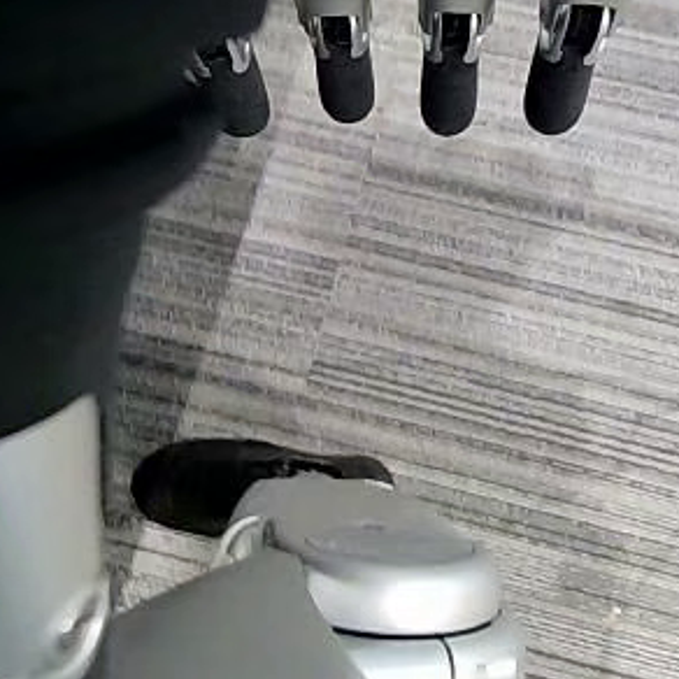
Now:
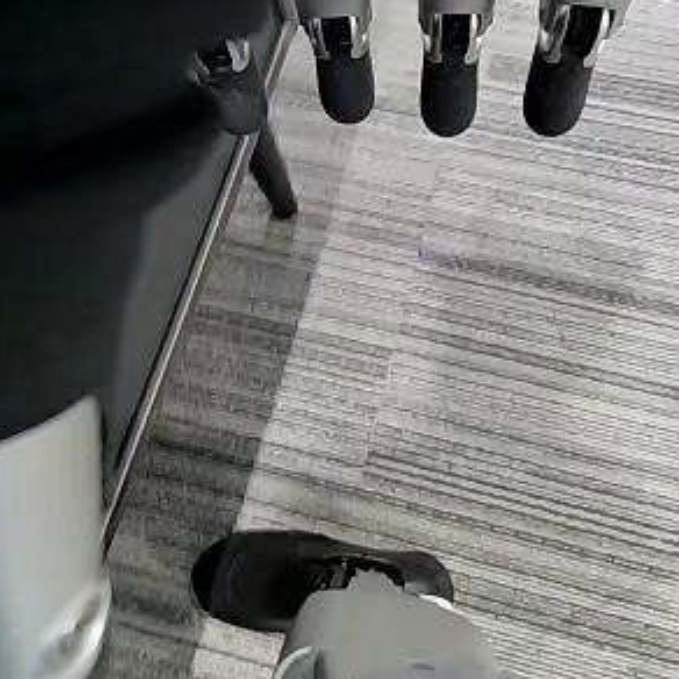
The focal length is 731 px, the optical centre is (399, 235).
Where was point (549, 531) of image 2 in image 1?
[490, 436]
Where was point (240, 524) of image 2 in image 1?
[181, 431]
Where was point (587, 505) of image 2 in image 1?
[527, 412]
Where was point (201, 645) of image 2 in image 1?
[140, 547]
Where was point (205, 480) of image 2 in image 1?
[145, 387]
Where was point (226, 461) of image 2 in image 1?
[167, 369]
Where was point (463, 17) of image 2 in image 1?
on the gripper
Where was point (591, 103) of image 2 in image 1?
hidden
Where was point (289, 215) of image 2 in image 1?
hidden
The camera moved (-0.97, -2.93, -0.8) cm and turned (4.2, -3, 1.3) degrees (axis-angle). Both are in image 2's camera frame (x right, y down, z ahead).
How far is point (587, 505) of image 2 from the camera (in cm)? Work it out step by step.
In image 1: (527, 412)
Lens distortion: small
Corrected for the turn = (527, 412) rotated by (-4.2, 3, -1.3) degrees = (575, 469)
Disparity in y = 469 − 505 = -36 px
Pixels from centre = 469 − 235 = 234 px
Depth = (focal length × move down − pixels from centre × move ahead) / disparity = (731 × (-2.93) − 234 × (-0.8)) / (-36) = (-2141.83 − (-187.2)) / (-36) = -1954.63 / (-36) = 54.3 cm
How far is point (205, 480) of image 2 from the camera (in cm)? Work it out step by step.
In image 1: (145, 387)
Lens distortion: small
Corrected for the turn = (145, 387) rotated by (-4.2, 3, -1.3) degrees = (187, 446)
Disparity in y = 446 − 480 = -34 px
Pixels from centre = 446 − 235 = 211 px
Depth = (focal length × move down − pixels from centre × move ahead) / disparity = (731 × (-2.93) − 211 × (-0.8)) / (-34) = (-2141.83 − (-168.8)) / (-34) = -1973.03 / (-34) = 58.0 cm
